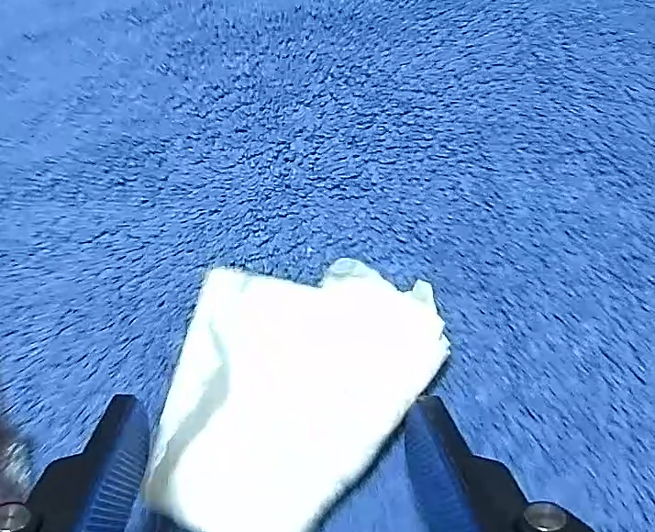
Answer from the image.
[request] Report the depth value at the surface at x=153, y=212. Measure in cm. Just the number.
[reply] 16.6
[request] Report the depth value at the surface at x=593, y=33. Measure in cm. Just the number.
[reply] 17.6
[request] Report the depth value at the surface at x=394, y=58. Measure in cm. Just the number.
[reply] 18.3
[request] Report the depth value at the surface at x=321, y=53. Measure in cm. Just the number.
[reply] 19.0
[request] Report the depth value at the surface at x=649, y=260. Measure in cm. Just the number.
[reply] 13.1
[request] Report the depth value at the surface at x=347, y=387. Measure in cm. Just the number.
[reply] 12.3
